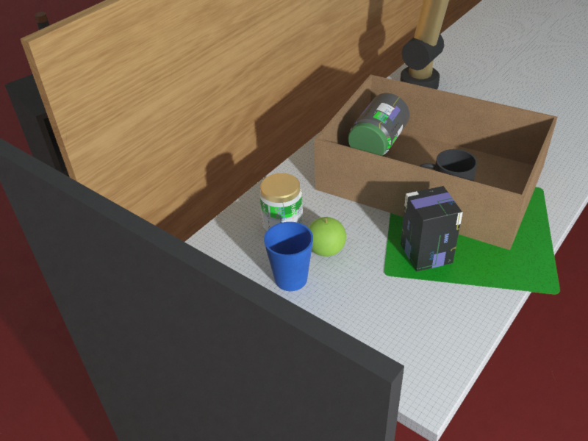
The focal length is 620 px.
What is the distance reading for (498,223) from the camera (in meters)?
1.06

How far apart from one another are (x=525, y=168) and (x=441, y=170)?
24.2cm

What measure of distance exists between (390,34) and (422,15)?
1.481 ft

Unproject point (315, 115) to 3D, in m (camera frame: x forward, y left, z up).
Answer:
(1.644, -0.057, 0.276)

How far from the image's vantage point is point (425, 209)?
998 millimetres

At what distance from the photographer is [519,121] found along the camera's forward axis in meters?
1.21

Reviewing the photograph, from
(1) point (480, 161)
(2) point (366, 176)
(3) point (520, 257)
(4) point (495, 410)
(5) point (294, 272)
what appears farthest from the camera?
(4) point (495, 410)

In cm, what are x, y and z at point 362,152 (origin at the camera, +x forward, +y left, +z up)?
(111.3, -12.2, 12.1)

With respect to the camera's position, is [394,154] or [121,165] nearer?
[121,165]

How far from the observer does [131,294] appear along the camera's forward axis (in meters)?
0.73

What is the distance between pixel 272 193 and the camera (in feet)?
3.54

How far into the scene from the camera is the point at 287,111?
1.53 metres

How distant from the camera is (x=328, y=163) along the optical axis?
116.9 cm

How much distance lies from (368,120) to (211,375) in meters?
0.62

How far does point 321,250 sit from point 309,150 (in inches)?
13.21

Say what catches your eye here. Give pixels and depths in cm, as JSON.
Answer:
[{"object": "cup", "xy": [289, 242], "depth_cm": 104.5}, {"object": "jar", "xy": [281, 200], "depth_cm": 107.7}, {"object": "box", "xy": [430, 228], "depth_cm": 99.5}]

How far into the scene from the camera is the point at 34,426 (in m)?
1.92

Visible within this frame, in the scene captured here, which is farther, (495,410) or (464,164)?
(495,410)
